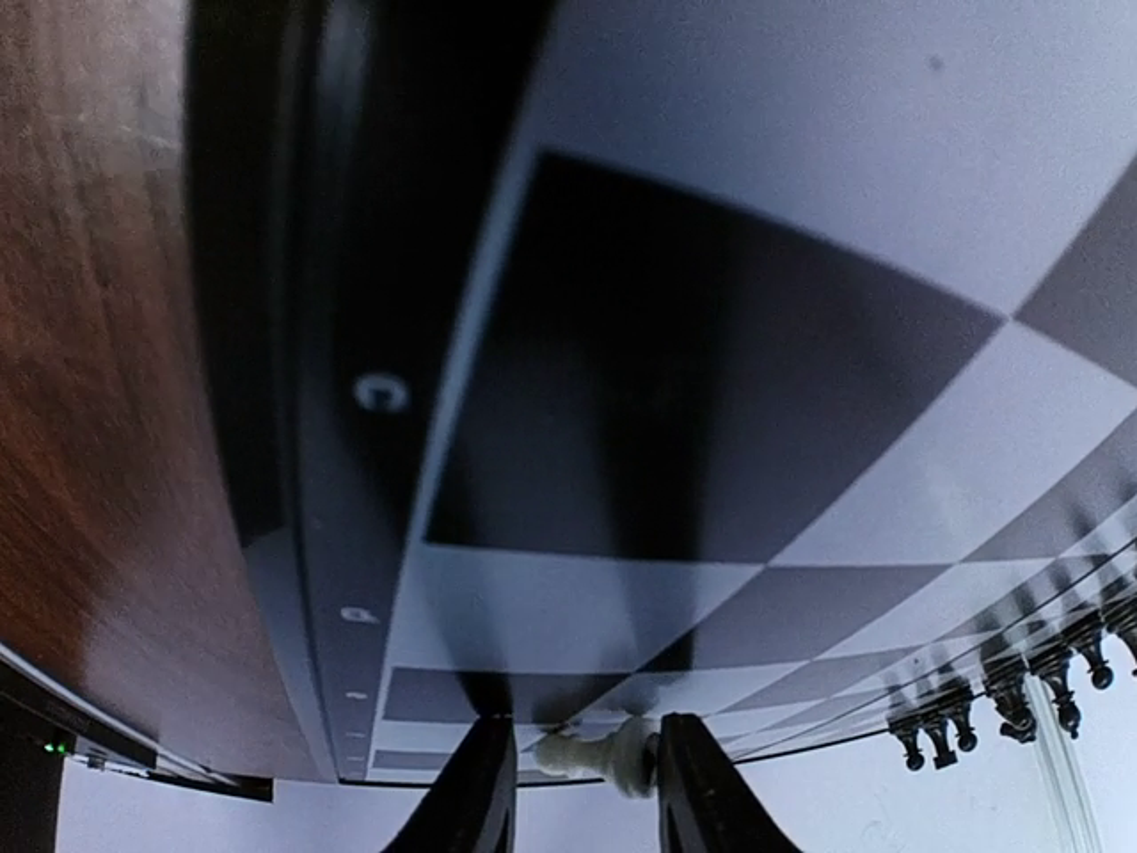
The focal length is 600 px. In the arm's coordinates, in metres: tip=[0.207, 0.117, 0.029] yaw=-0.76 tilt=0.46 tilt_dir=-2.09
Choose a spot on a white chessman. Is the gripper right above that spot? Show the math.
White chessman: pixel (622, 756)
Going straight down, the gripper lands at: (583, 718)
Error right in the picture: about 0.006 m
Error up in the picture: about 0.000 m
Picture right, in the arm's axes = (cos(yaw), sin(yaw)) = (cos(-0.76), sin(-0.76)) = (0.725, -0.689)
Picture up, in the arm's axes = (-sin(yaw), cos(yaw)) = (0.689, 0.725)
Move = error right * picture right + error up * picture up = 0.006 * (0.725, -0.689) + 0.000 * (0.689, 0.725) = (0.004, -0.004) m
Target = tip + move = (0.207, 0.117) + (0.004, -0.004) = (0.211, 0.113) m
Distance to move = sqrt(0.004^2 + (-0.004)^2) = 0.006 m
Lined up (within 0.02 m)? 0.006 < 0.02, so yes
